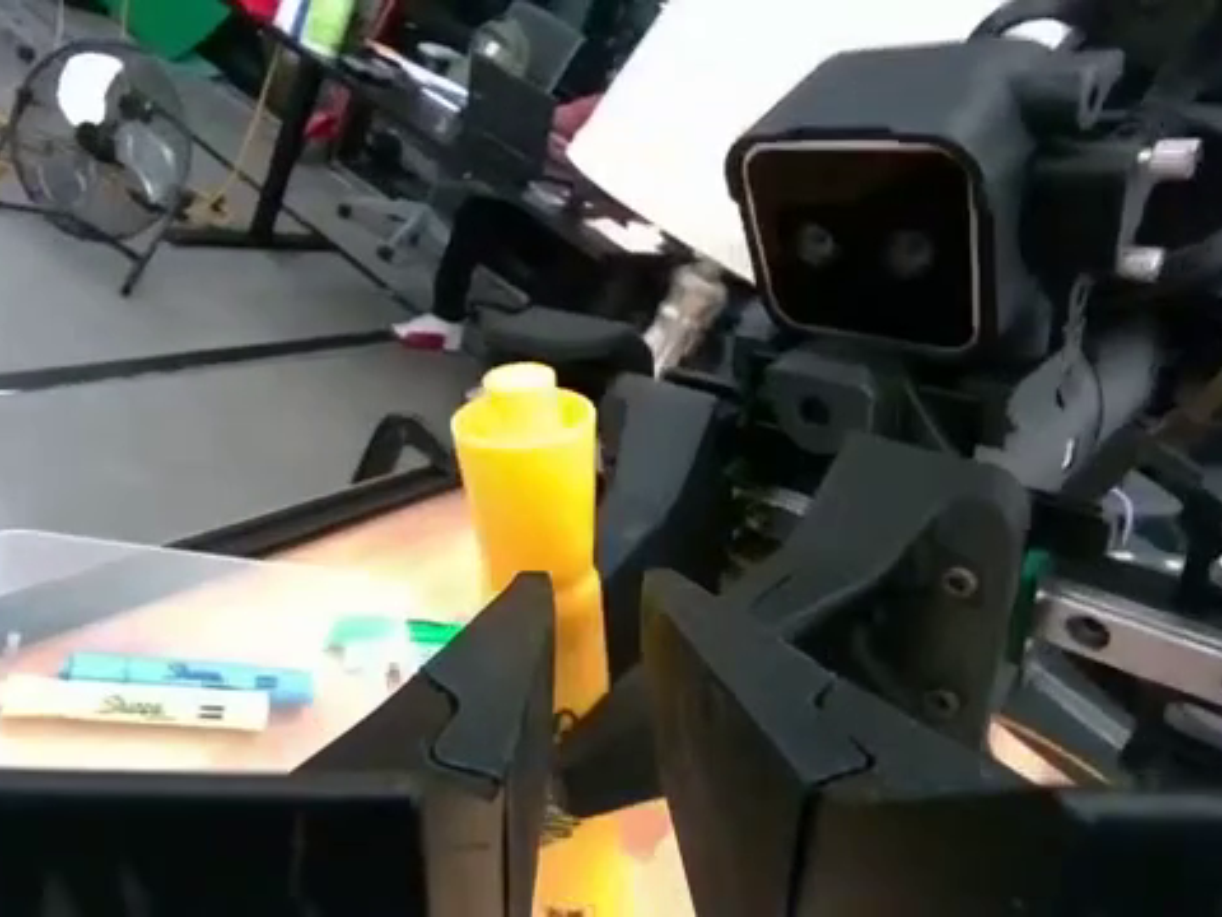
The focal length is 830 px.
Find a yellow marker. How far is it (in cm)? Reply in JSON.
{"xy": [528, 429], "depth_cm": 10.1}
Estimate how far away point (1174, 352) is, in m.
0.207
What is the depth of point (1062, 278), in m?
0.146
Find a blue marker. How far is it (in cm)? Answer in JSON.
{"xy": [92, 666], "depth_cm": 39.1}
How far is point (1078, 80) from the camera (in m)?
0.130
